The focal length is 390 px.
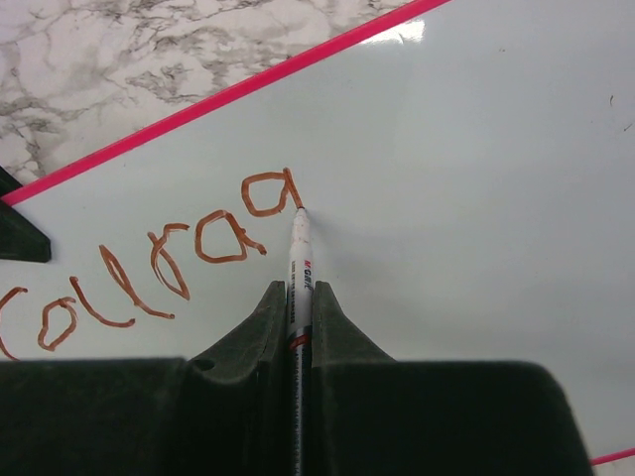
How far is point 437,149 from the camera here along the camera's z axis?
167mm

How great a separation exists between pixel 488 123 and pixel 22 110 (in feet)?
1.606

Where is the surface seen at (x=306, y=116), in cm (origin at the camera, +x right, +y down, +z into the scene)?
(-0.6, -5.1, 16.2)

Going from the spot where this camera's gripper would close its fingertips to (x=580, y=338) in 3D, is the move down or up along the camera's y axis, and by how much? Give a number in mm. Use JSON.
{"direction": "down", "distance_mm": 34}

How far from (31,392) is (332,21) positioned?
0.402 metres

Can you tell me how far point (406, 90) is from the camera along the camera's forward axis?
0.515 feet

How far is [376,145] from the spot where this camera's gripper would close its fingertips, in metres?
0.069

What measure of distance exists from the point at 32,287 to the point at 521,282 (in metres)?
0.249

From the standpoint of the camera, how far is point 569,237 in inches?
7.21

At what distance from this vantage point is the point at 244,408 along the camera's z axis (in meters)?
0.037

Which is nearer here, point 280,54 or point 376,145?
point 376,145

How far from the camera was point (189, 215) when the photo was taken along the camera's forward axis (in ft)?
0.592

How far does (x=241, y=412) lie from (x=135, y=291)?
185 millimetres

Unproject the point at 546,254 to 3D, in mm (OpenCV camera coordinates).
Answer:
(110, 7, 187)

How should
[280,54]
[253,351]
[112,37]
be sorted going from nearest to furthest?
[253,351] → [280,54] → [112,37]

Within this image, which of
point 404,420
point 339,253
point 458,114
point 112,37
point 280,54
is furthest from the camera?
point 112,37

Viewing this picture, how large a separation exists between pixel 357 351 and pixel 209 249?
124 mm

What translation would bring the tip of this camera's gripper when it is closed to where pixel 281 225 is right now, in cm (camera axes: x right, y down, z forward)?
(-1.2, -2.6, 3.3)

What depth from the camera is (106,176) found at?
17.5cm

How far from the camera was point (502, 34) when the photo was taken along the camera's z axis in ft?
0.486

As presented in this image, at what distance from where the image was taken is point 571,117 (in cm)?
16.1

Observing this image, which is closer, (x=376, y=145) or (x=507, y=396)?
(x=507, y=396)

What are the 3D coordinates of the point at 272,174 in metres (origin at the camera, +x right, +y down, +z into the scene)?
(-0.021, -0.029, 0.172)

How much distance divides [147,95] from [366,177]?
32.3cm

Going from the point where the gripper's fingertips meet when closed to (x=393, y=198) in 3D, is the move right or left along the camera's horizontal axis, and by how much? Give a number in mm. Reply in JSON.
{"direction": "right", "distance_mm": 39}

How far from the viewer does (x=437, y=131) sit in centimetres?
16.3

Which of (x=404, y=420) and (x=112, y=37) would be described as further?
(x=112, y=37)
